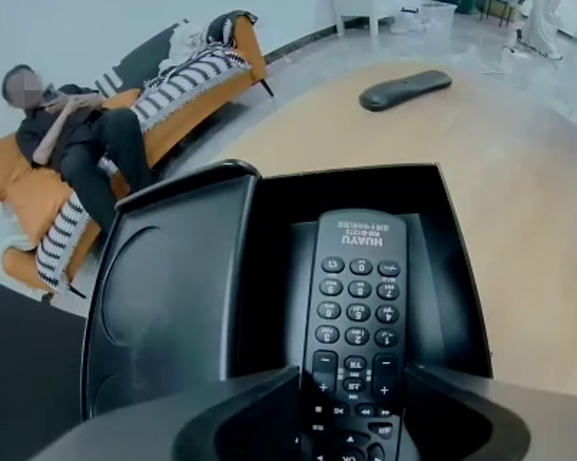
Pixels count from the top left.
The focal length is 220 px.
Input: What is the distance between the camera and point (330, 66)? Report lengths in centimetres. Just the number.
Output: 143.6
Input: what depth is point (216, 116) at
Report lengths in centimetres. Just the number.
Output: 148.1
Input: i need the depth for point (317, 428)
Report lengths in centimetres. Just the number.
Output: 7.3
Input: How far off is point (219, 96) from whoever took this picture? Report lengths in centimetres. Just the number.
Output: 111.6
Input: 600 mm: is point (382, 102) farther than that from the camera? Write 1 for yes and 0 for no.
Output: 0
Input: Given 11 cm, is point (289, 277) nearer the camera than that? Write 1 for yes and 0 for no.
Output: 0
